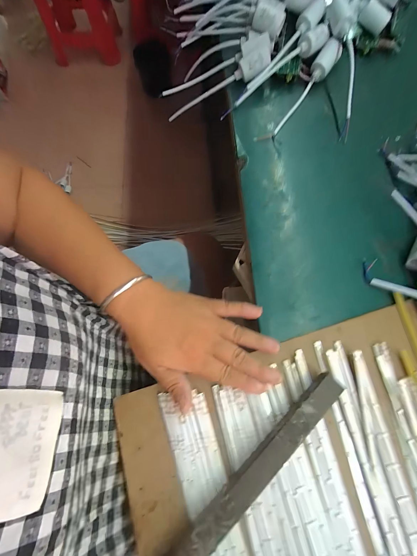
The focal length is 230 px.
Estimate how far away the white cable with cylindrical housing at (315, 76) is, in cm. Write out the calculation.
Edge pixels: (339, 41), (266, 138)
True size ≈ 17.9 cm
Size in pixels = √((339 − 266)² + (138 − 41)²) = 121 px
Depth = focal length × true size / size in pixels = 230 × 17.9 / 121 = 34.0 cm
